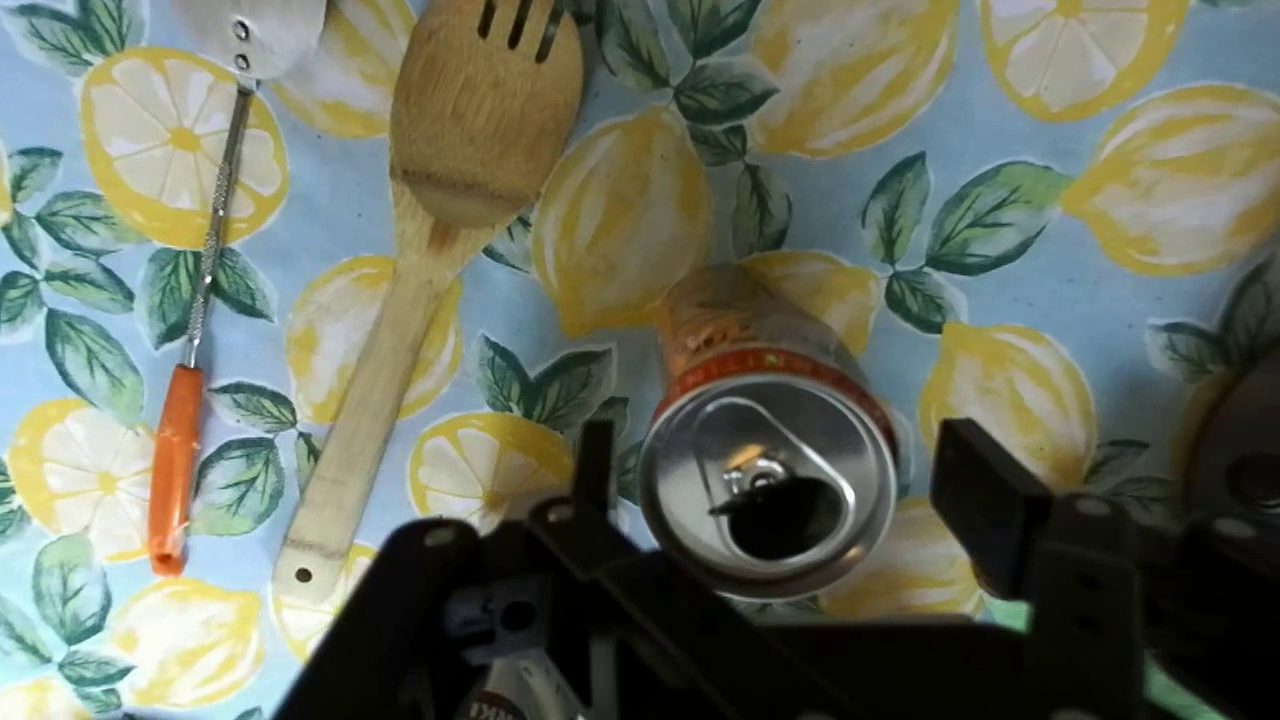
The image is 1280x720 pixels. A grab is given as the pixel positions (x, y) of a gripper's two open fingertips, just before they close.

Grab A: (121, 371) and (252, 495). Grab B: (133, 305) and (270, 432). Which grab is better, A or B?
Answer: A

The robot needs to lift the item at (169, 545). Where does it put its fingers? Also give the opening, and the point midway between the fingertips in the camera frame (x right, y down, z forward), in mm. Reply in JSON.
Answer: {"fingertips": [[148, 386], [235, 413]], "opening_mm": 37, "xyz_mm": [-190, 15, 308]}

